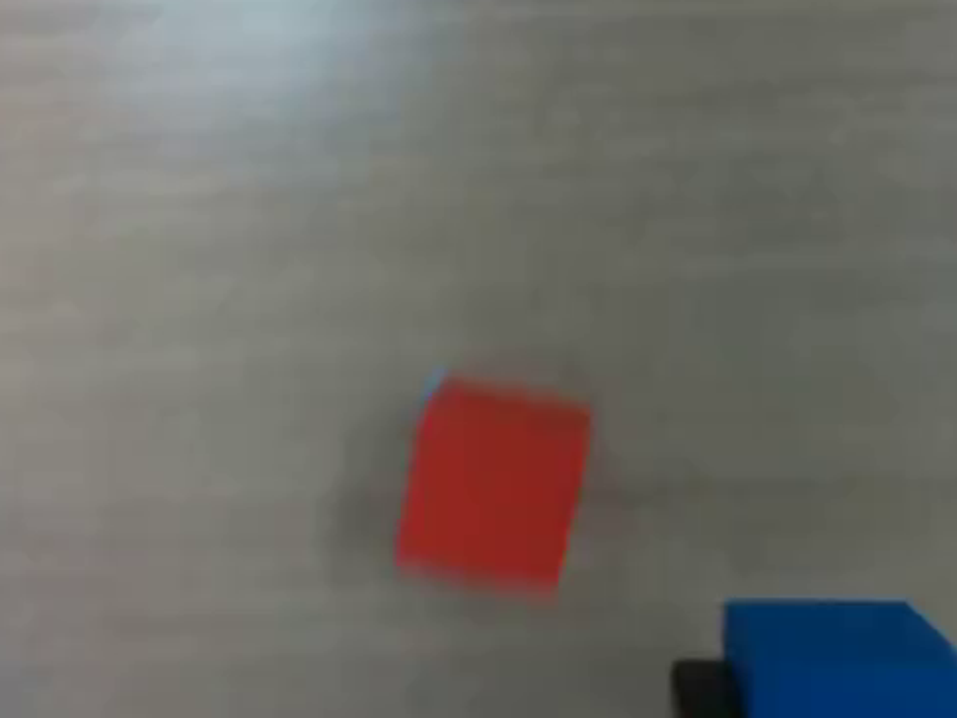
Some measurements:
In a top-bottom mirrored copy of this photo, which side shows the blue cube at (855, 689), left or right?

Right

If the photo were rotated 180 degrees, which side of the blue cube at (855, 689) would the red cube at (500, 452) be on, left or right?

Right

